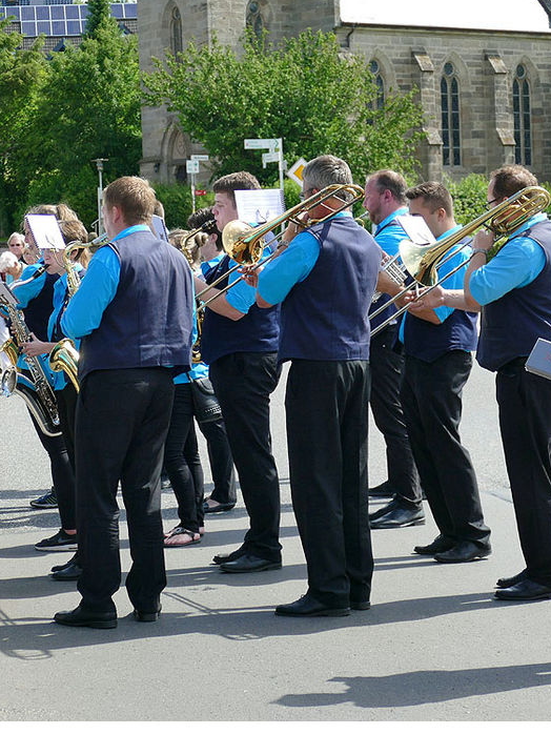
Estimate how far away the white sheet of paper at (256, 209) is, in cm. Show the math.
Opposite edges: (236, 207), (284, 207)
Actual size ≈ 29.7 cm
Apparent size = 284 - 236 = 48 px
Focal length ≈ 1220 px
Depth = focal length · actual size / apparent size = 1220 · 29.7 / 48 = 754.9 cm
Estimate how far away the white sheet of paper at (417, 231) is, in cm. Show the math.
Opposite edges: (407, 213), (424, 245)
Actual size ≈ 21.8 cm
Apparent size = √((424 - 407)² + (245 - 213)²) = 36 px
Depth = focal length · actual size / apparent size = 1220 · 21.8 / 36 = 738.8 cm
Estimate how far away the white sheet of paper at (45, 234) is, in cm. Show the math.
Opposite edges: (25, 215), (64, 247)
Actual size ≈ 31.9 cm
Apparent size = √((64 - 25)² + (247 - 215)²) = 50 px
Depth = focal length · actual size / apparent size = 1220 · 31.9 / 50 = 778.4 cm
